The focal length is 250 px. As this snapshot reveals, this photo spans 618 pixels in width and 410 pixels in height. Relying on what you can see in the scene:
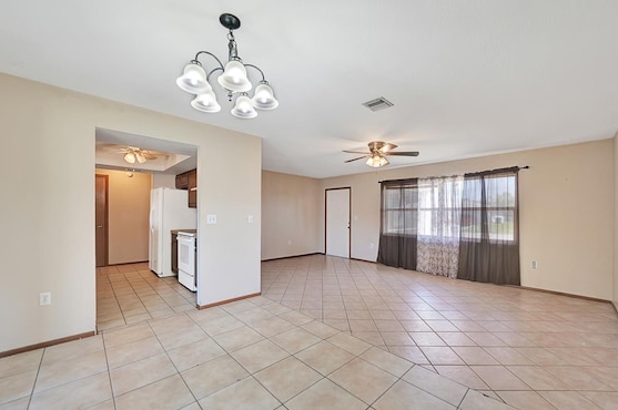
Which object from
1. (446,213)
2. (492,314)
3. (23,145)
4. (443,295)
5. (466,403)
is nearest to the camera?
(466,403)

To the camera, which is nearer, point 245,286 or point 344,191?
point 245,286

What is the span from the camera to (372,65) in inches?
74.8

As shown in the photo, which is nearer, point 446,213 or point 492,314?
point 492,314

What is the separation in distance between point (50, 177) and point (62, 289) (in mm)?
1046

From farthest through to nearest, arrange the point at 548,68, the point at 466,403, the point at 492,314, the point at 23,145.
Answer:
the point at 492,314 → the point at 23,145 → the point at 548,68 → the point at 466,403

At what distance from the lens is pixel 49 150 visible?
2331mm

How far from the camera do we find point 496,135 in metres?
3.40

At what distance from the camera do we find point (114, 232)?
5750 mm

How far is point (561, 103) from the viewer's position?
2.43m

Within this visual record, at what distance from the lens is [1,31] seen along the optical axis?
5.49ft

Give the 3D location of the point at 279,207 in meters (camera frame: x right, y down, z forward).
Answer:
(-0.80, 0.10, 6.67)

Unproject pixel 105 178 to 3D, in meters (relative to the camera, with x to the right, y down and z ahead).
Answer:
(-4.58, -0.57, 5.72)

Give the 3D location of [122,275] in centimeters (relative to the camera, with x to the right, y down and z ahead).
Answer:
(-360, 138, 479)

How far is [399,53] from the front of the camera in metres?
1.75

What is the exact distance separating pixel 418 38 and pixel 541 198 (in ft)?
12.8

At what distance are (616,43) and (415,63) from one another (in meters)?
1.22

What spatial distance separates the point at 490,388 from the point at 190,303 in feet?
11.0

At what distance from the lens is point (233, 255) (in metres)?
3.43

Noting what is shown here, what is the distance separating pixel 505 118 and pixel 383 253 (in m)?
3.76

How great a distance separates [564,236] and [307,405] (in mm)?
4534

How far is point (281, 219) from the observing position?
22.1 ft

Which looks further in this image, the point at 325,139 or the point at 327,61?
the point at 325,139
